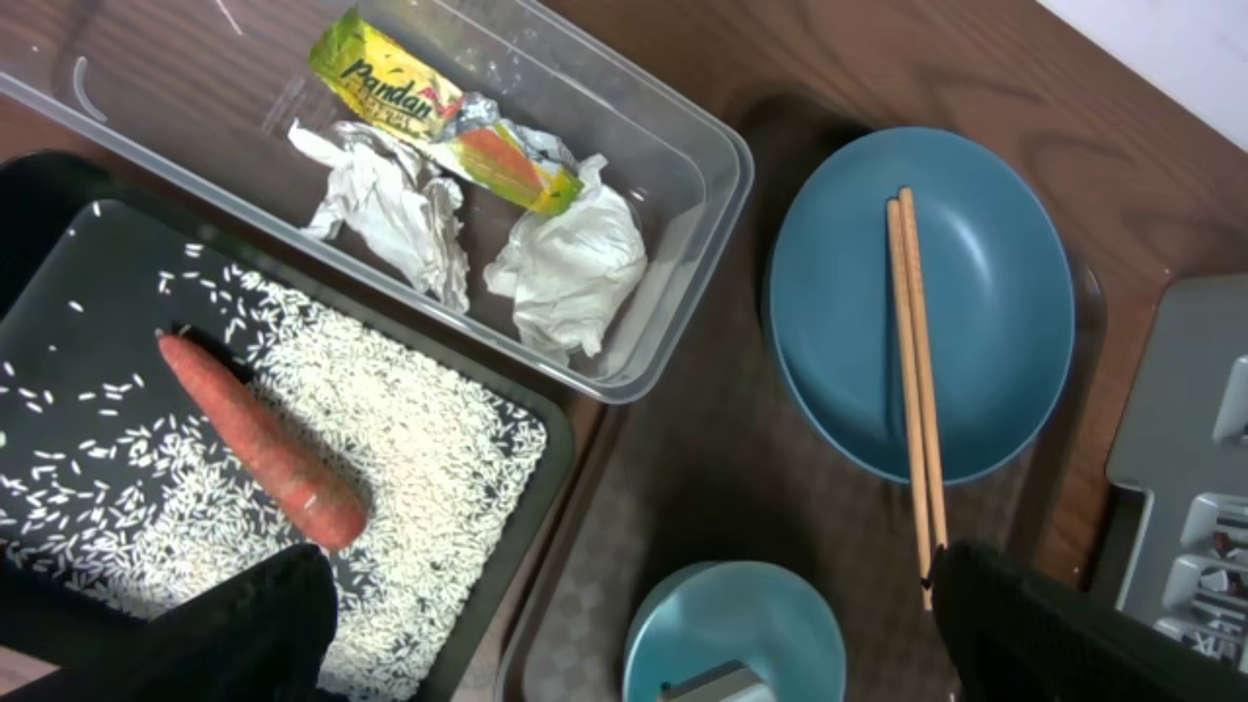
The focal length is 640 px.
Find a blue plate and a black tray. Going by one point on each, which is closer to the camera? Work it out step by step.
Blue plate: at (995, 256), depth ≈ 40.1 cm
Black tray: at (59, 192), depth ≈ 28.3 cm
Compare the depths: 28.3 < 40.1
Answer: black tray
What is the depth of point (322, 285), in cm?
32.0
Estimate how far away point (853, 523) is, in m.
0.389
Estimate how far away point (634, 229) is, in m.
0.341
